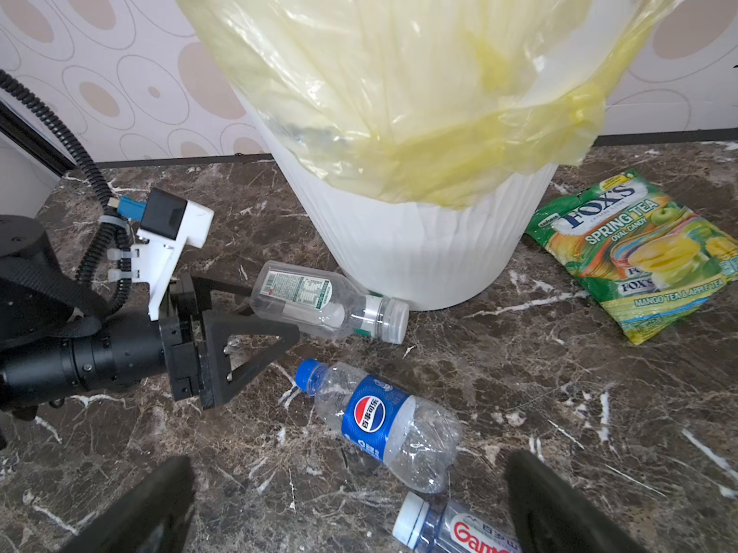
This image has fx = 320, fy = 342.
Drawing a vertical divider line midway between the Pepsi bottle at (x=394, y=423) and the snack packet at (x=647, y=255), which side of it is the Pepsi bottle at (x=394, y=423) on, right or left? Return JSON.
Answer: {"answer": "left"}
Which word wrongly describes where the snack packet at (x=647, y=255) is relative to the Pepsi bottle at (x=394, y=423), right or left? Return JSON.
Answer: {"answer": "left"}
Ranked by vertical place in the image, with rank 1 nearest the top edge, which of the Pepsi bottle at (x=394, y=423) or the snack packet at (x=647, y=255) has the higher-numbered rank? Return JSON.
Answer: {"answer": "the Pepsi bottle"}
